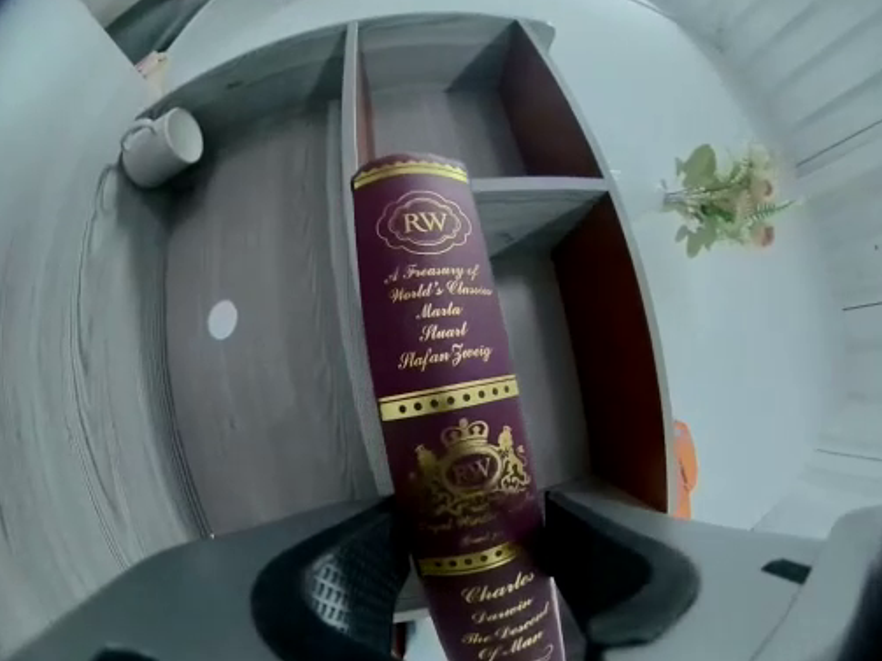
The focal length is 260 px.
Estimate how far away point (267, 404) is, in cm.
25.7
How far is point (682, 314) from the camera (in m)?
0.38
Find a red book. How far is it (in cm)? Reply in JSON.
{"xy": [442, 376], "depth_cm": 7.6}
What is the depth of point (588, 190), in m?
0.20
